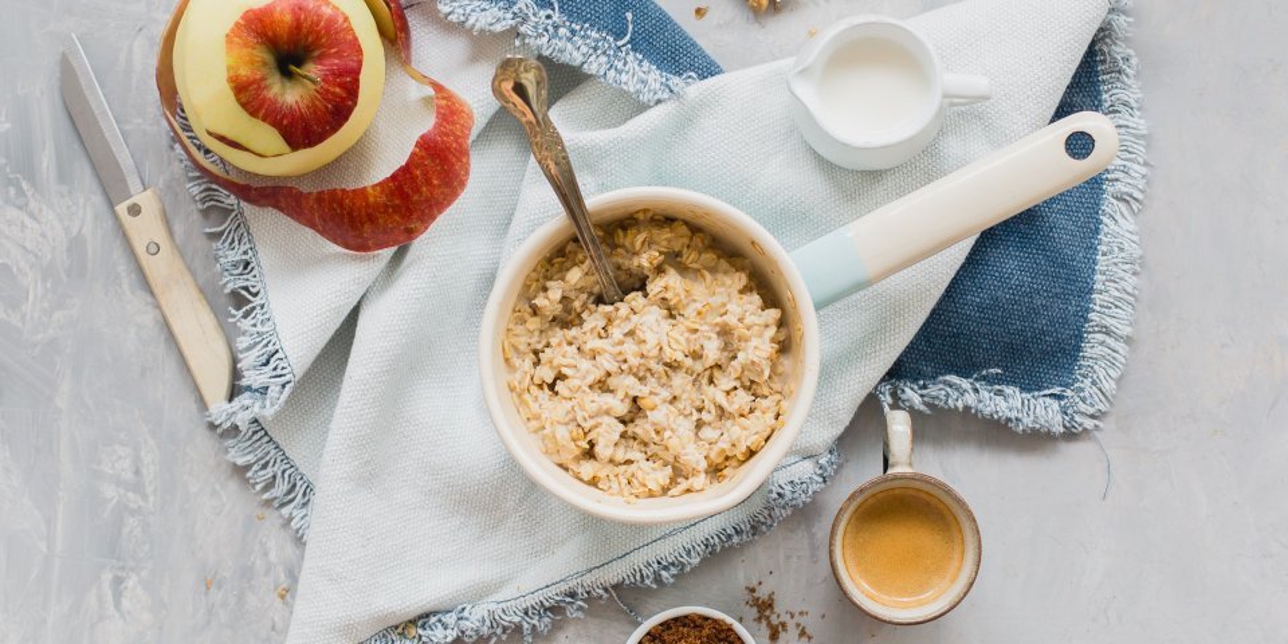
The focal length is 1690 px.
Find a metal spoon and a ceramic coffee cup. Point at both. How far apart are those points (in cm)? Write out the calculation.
Metal spoon: at (552, 153), depth: about 73.3 cm
Ceramic coffee cup: at (904, 540), depth: about 82.6 cm
Gap in the image plane: about 24.6 cm
Depth gap = 82.6 - 73.3 = 9.3 cm
Total distance = sqrt(gap in the image plane^2 + depth gap^2) = sqrt(24.6^2 + 9.3^2) = 26.3 cm
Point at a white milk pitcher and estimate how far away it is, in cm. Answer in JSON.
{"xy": [874, 94], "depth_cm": 80.6}
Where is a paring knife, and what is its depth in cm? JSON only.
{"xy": [146, 232], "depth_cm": 83.5}
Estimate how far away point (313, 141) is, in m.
0.784
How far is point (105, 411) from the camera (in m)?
0.850
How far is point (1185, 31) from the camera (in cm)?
85.1
